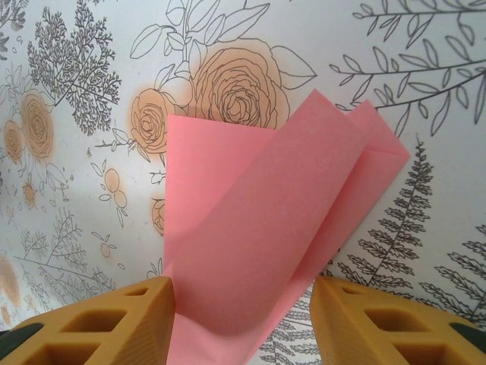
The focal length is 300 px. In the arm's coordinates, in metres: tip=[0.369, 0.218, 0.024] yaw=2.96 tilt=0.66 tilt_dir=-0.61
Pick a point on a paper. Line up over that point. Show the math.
Paper: pixel (237, 289)
Spot straight below the gripper: (245, 291)
Gap right in the image ~ 0.000 m
Gap up in the image ~ 0.002 m
Image right, in the arm's axes = (cos(yaw), sin(yaw)) = (cos(2.96), sin(2.96)) = (-0.984, 0.181)
Image up, in the arm's axes = (-sin(yaw), cos(yaw)) = (-0.181, -0.984)
Move = gap right * image right + gap up * image up = 0.000 * (-0.984, 0.181) + 0.002 * (-0.181, -0.984) = (0.000, -0.002) m
New position = tip + move = (0.369, 0.218) + (0.000, -0.002) = (0.369, 0.216) m
Distance to move = sqrt(0.000**2 + (-0.002)**2) = 0.002 m
Already lined up (within 0.02 m)? 0.002 < 0.02, so yes
